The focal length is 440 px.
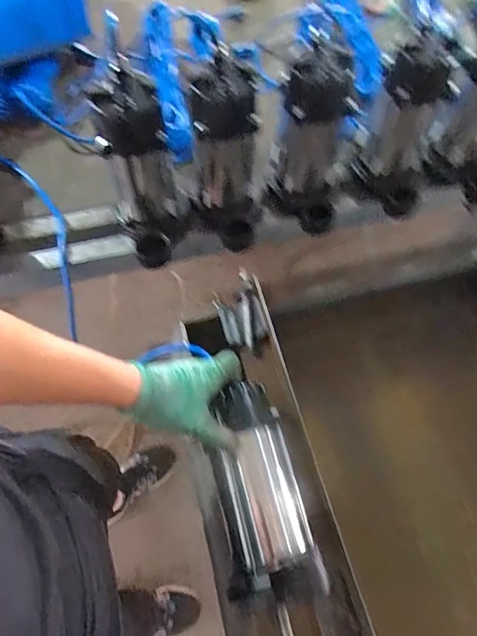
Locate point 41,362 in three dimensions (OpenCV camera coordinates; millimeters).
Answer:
(-173, 39, 383)

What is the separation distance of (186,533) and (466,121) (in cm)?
123.5

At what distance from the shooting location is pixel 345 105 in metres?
0.631

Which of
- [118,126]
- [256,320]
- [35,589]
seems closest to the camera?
[35,589]

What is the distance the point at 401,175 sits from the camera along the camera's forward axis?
77.5 centimetres

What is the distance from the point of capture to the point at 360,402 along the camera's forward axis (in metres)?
0.867

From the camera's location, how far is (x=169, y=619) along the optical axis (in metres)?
1.150

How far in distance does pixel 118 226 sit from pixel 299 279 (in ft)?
1.048

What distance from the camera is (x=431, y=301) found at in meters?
0.807

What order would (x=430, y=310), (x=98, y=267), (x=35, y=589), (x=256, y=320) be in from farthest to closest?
(x=430, y=310)
(x=98, y=267)
(x=256, y=320)
(x=35, y=589)

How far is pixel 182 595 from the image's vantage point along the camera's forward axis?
3.837 feet

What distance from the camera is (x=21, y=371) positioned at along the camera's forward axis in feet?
1.231

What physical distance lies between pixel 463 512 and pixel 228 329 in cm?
55.1

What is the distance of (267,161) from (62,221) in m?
0.373

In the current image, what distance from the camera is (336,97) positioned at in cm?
61.8

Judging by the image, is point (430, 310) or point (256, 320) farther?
point (430, 310)

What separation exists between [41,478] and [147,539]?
100.3cm

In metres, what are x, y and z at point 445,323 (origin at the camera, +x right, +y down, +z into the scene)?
(0.384, 0.010, 0.805)

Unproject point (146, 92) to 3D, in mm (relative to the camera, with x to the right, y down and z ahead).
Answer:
(-113, -277, 537)

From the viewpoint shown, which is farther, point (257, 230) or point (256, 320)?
point (257, 230)

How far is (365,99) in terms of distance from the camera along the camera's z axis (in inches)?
33.46

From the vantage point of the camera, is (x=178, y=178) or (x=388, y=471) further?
(x=388, y=471)

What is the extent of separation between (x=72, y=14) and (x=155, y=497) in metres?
1.224
